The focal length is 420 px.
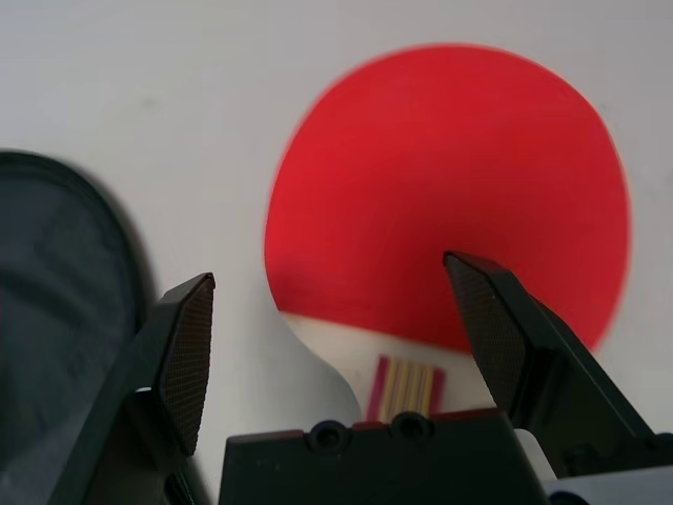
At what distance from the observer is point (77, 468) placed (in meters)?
0.066

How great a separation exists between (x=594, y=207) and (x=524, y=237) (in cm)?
3.7

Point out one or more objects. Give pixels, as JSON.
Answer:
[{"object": "ping-pong paddle", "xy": [448, 190]}]

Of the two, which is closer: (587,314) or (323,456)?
(323,456)

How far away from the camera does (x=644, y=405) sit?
0.570 feet

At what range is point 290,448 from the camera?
6.2 cm

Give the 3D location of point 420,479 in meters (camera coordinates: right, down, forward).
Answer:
(0.012, 0.031, 0.057)

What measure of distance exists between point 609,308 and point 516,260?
0.149 ft

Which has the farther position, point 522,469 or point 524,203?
point 524,203

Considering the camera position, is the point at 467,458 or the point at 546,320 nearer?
the point at 467,458

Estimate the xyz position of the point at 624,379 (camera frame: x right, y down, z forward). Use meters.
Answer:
(0.128, 0.055, 0.178)

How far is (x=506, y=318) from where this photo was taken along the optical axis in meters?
0.091

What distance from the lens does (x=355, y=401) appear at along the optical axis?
0.640 feet

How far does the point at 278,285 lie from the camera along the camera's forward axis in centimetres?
20.2

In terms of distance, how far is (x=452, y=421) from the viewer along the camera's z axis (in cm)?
6.5

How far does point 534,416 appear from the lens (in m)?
0.090

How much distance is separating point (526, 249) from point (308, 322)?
0.353 feet

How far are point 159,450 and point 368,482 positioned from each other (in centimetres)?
5.3
